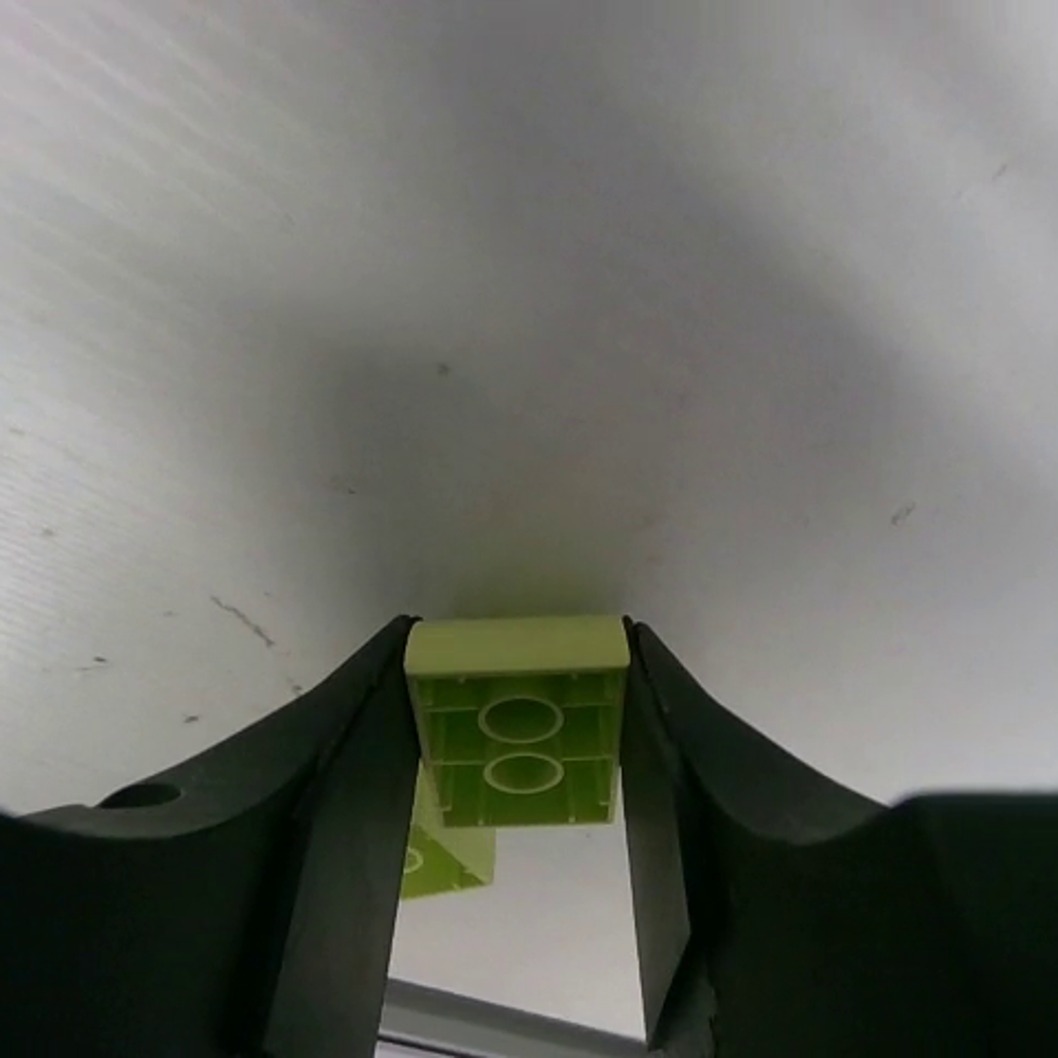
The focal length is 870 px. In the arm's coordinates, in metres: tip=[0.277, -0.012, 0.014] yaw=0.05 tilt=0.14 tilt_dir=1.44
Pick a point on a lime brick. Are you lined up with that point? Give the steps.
Lime brick: pixel (519, 699)
Going straight down, the gripper lands at: (524, 638)
Error right in the picture ≈ -0.001 m
Error up in the picture ≈ 0.005 m, ignoring height (the point only appears below the landing spot because of the viewpoint)
Picture right, in the arm's axes = (cos(yaw), sin(yaw)) = (cos(0.05), sin(0.05)) = (0.999, 0.050)
Picture up, in the arm's axes = (-sin(yaw), cos(yaw)) = (-0.050, 0.999)
Move = error right × picture right + error up × picture up = -0.001 × (0.999, 0.050) + 0.005 × (-0.050, 0.999) = (-0.001, 0.005) m
New position = tip + move = (0.277, -0.012) + (-0.001, 0.005) = (0.276, -0.007) m
Length of the move = √((-0.001)² + 0.005²) = 0.005 m
Lined up (within 0.02 m)? 0.005 < 0.02, so yes
